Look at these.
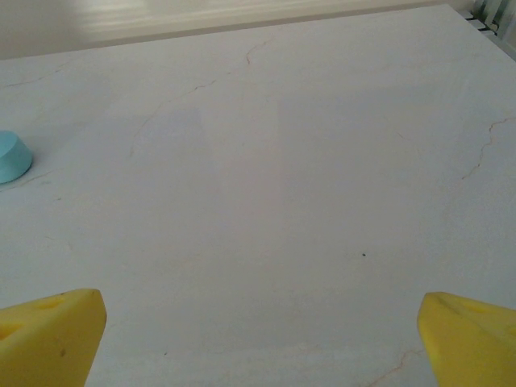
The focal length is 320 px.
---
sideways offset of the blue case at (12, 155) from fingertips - Left 186 mm
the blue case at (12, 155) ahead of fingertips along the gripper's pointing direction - 152 mm
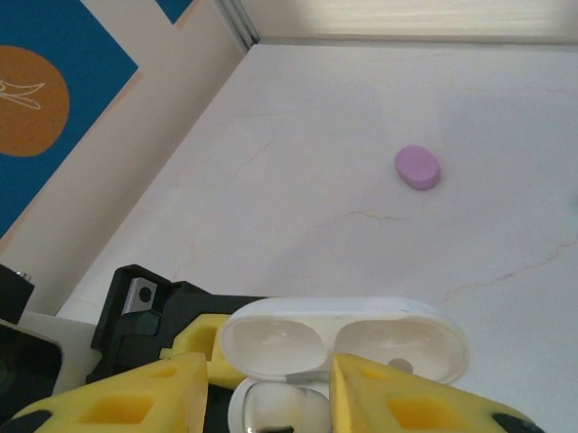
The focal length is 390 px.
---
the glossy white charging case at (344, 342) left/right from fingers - Right 18 mm
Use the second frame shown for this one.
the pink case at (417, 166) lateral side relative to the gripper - Right
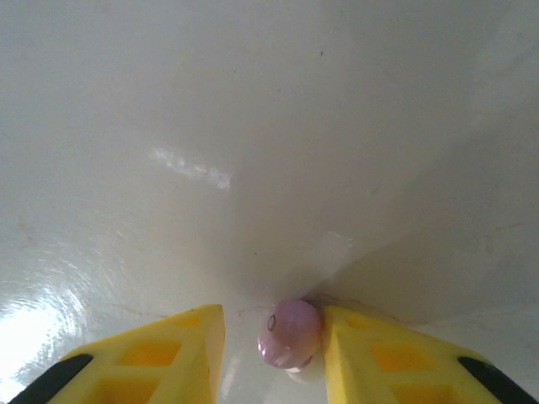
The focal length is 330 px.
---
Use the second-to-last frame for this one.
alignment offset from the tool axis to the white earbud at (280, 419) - Right 3 mm, down 8 mm
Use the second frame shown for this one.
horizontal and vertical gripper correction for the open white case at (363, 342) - Right 22 mm, up 9 mm
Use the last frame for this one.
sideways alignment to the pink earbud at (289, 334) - Right 4 mm
